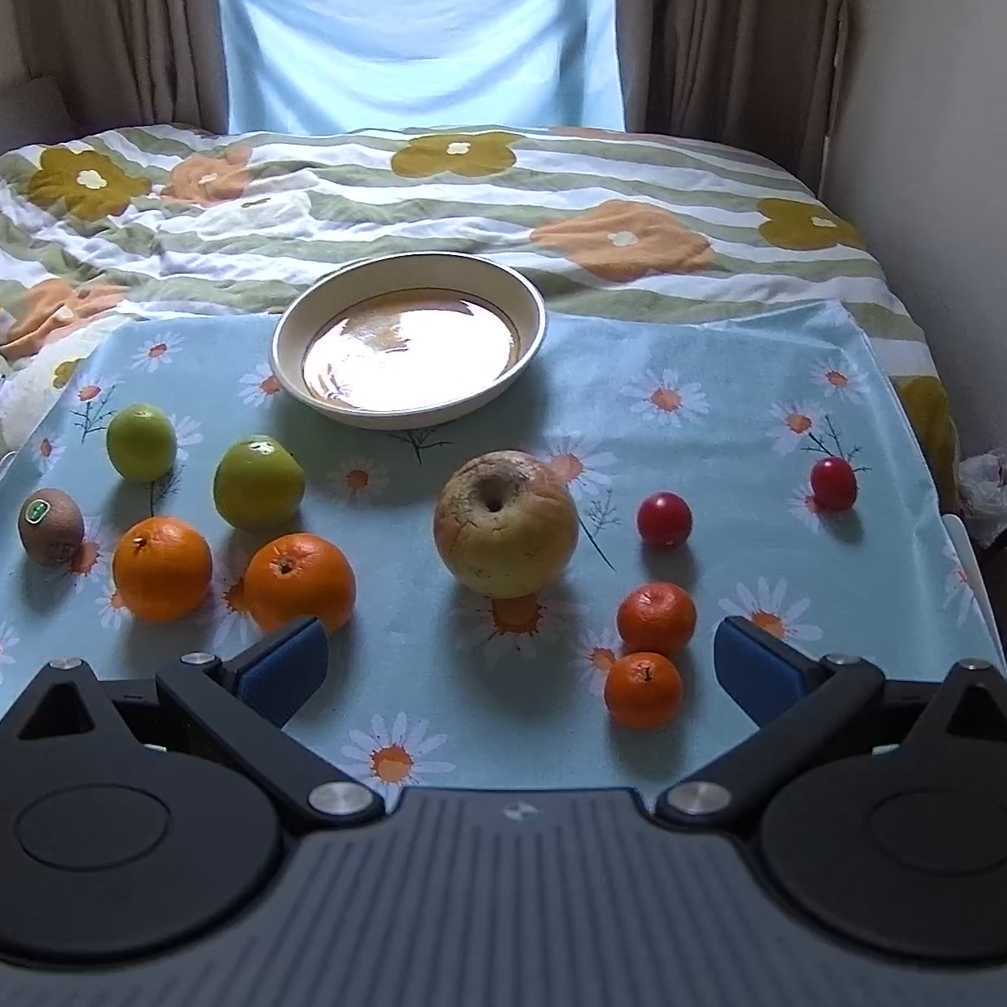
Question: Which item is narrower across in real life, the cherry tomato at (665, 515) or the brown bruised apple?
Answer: cherry tomato

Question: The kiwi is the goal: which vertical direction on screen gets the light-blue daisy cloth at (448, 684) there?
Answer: up

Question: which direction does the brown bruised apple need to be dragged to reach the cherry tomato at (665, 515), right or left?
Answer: right

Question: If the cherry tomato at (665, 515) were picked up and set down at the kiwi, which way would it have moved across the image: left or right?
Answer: left

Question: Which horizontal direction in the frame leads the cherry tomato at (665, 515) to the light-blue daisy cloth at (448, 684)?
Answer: left

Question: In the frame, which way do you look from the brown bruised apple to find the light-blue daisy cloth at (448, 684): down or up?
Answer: down

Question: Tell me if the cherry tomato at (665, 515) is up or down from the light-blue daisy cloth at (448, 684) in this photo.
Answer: up

